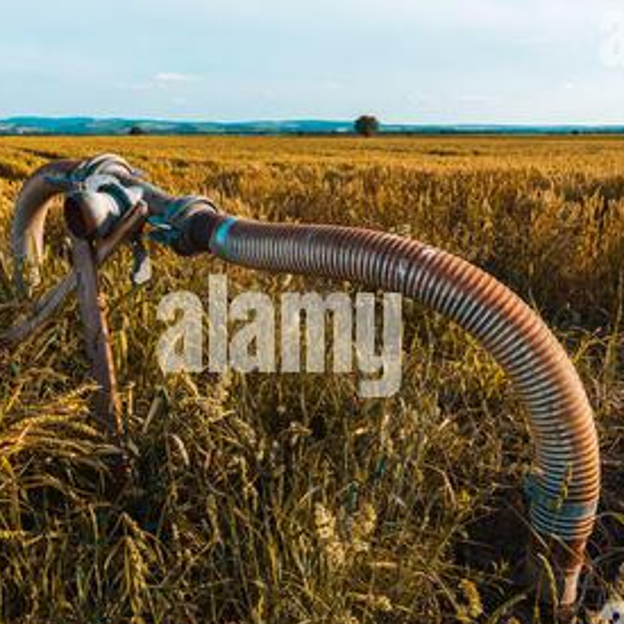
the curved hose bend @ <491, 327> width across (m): 0.12
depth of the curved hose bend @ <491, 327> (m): 1.85
